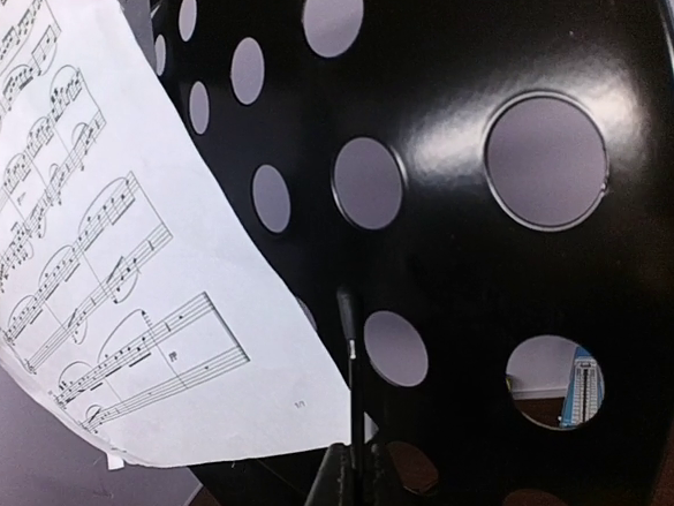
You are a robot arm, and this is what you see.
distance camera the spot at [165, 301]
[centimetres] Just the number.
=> 13.6
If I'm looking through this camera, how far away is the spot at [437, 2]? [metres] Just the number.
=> 0.065
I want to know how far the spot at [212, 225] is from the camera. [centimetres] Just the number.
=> 12.3
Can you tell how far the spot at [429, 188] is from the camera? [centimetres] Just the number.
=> 8.0
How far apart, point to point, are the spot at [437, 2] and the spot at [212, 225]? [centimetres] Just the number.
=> 9.3
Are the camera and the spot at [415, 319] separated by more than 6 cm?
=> yes
